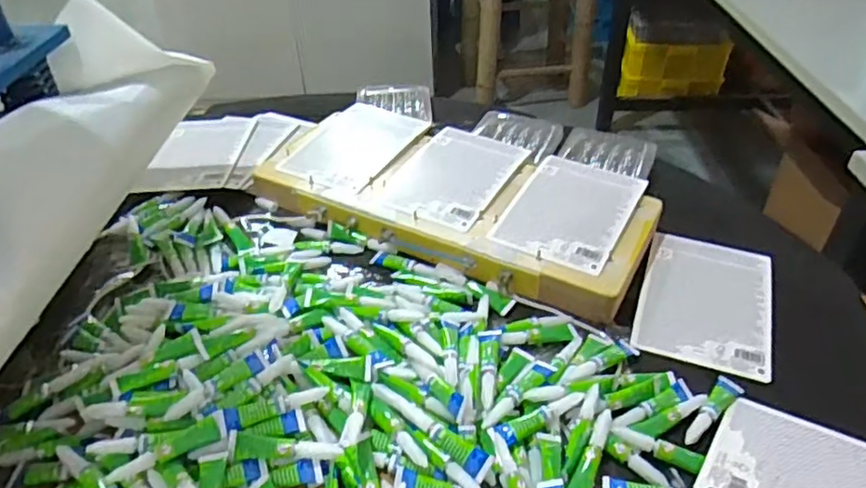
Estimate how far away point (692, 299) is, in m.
0.59
